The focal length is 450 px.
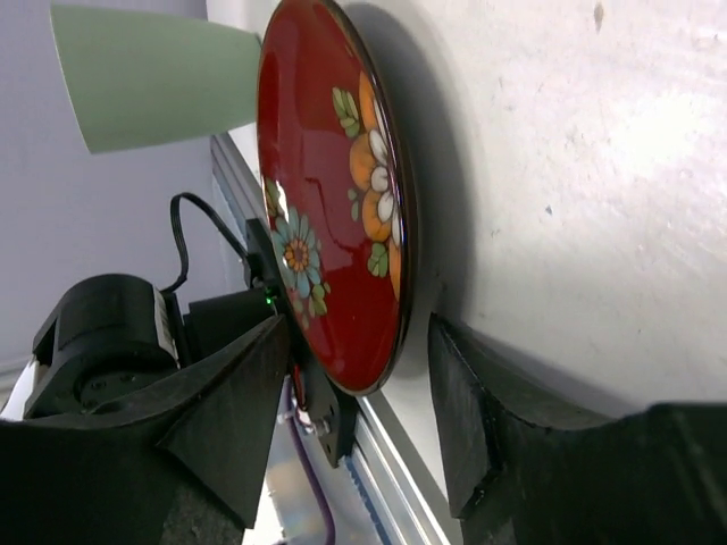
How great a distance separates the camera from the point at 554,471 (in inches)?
1.93

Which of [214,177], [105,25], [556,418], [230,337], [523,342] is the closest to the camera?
[556,418]

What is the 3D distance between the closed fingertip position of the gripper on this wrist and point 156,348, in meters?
0.147

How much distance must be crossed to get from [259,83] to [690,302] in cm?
19.8

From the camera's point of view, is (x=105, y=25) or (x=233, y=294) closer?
(x=105, y=25)

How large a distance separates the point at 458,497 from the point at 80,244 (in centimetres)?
56.2

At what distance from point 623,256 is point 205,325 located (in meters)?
0.249

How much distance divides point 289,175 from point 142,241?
404 millimetres

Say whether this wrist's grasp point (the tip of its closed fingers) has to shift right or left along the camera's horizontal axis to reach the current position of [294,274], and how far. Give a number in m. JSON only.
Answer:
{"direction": "left", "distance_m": 0.038}

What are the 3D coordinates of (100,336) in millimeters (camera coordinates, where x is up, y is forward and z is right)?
(-35, 233, -143)

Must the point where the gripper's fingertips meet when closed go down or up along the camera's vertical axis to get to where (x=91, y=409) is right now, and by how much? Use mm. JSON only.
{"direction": "down", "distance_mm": 54}

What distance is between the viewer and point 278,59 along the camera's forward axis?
191mm

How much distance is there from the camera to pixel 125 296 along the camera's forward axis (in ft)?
0.849

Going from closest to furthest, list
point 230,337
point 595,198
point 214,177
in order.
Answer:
point 595,198
point 230,337
point 214,177

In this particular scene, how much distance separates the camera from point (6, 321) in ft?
1.751

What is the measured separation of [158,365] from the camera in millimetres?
243

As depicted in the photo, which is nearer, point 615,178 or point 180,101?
point 615,178

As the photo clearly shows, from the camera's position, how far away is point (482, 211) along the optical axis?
4.66 inches

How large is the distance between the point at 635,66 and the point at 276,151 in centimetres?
18.2

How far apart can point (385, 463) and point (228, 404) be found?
14.8cm

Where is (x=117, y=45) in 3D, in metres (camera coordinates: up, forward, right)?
(0.115, 0.225, -0.130)

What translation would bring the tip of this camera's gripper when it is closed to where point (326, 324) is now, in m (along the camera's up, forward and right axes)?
(-0.008, 0.071, -0.017)

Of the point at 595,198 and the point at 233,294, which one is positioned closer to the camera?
the point at 595,198

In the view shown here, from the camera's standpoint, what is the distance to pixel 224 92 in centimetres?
25.9

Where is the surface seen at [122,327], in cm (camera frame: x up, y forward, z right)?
(-3.1, 23.9, -13.5)

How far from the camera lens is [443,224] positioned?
0.443ft

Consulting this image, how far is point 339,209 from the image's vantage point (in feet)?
0.613
